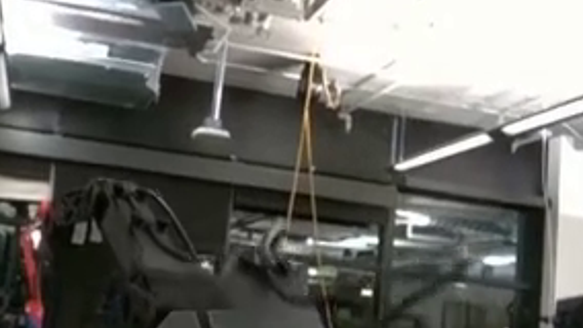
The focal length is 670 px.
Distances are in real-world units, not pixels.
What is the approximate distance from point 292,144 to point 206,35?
56.61 inches

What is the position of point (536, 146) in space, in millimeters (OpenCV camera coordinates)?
(1918, -117, 5927)

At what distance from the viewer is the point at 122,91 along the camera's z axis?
4.828m

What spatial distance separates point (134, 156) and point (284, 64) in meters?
1.313

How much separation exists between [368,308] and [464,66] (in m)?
1.879

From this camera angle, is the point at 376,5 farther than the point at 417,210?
No

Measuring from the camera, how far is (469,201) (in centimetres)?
570.0

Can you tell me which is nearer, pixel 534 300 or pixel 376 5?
pixel 376 5

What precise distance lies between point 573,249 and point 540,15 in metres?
1.982

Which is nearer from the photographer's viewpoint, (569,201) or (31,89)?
(31,89)

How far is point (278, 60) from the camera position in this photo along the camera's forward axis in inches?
200.10

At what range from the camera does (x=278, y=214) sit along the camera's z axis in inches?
208.18

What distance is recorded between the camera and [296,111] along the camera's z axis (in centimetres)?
554.0

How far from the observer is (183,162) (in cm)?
517.2

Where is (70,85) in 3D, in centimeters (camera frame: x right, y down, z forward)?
(-161.5, -59.2, 477.3)

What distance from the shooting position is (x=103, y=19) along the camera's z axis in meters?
4.055

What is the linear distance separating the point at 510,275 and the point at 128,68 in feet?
11.043

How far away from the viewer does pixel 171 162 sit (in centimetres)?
514.4

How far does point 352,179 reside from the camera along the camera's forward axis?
18.073ft

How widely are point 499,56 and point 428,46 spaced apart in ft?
1.562

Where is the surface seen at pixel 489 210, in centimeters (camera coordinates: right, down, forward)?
(152.8, 38.5, 572.3)
